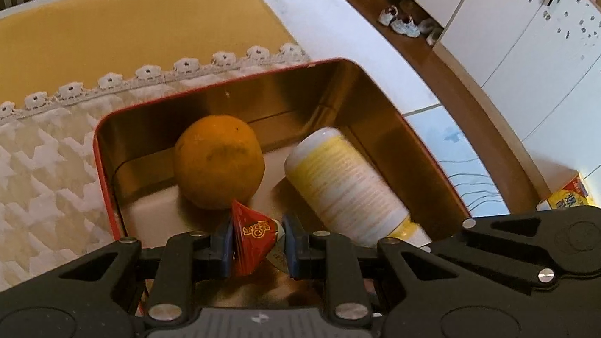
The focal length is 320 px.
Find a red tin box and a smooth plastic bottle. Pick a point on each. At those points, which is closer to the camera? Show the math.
Red tin box: at (371, 97), depth ≈ 21.1 cm
Smooth plastic bottle: at (342, 186), depth ≈ 17.1 cm
Compare the depths: 17.1 < 21.1
Closer to the camera: smooth plastic bottle
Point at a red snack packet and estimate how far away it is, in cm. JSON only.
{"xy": [251, 237], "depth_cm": 12.9}
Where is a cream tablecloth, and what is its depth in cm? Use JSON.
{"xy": [8, 166], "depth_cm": 18.6}
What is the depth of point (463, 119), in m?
1.445
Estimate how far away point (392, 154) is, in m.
0.208
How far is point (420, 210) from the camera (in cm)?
19.4
